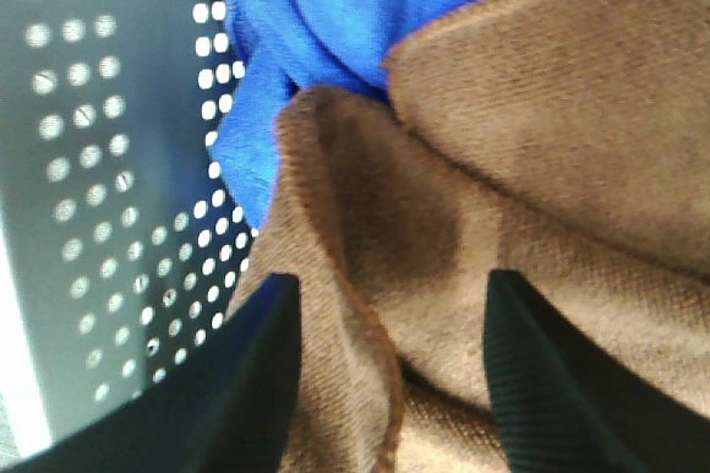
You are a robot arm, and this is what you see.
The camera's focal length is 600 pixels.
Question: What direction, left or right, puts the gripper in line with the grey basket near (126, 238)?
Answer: Left

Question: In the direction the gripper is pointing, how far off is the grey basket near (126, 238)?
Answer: 4.5 centimeters

